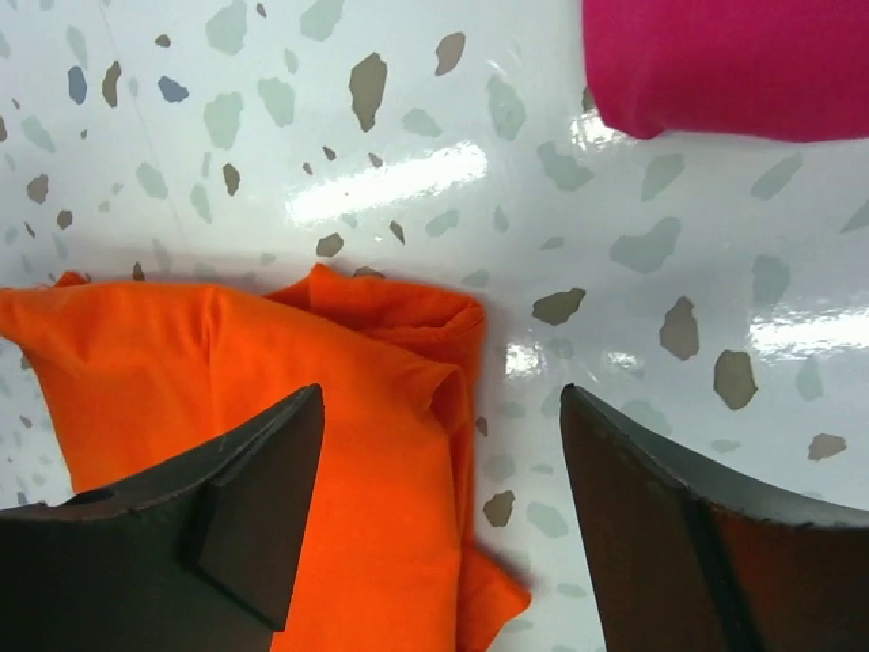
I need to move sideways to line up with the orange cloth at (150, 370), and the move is 11.8 centimetres left.
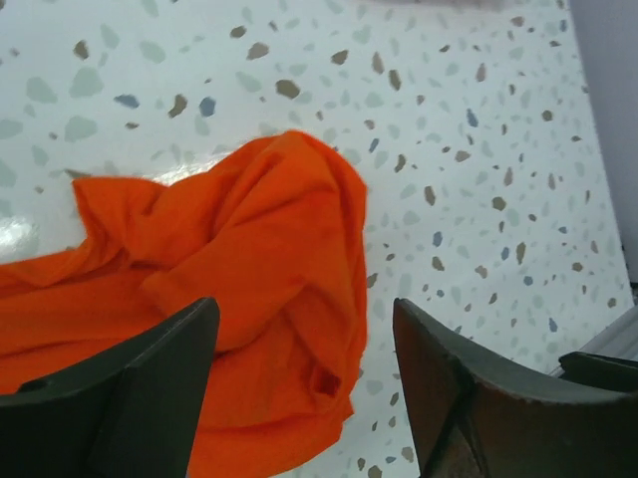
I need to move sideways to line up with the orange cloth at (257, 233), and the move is 3.7 centimetres left.
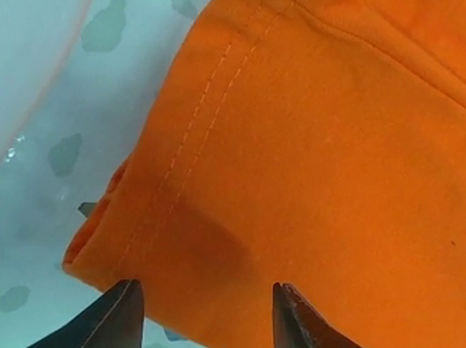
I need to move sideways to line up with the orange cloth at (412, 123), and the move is 6.3 centimetres right.
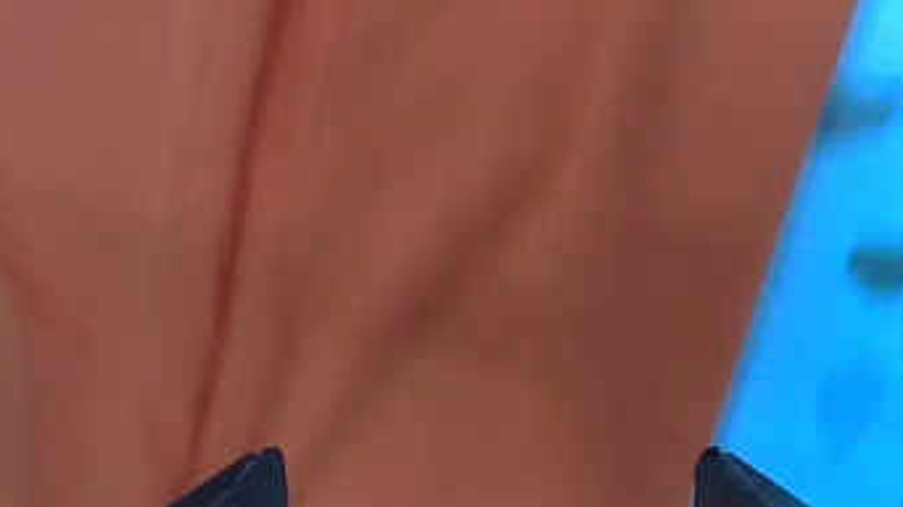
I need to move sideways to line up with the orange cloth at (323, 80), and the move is 3.6 centimetres left.
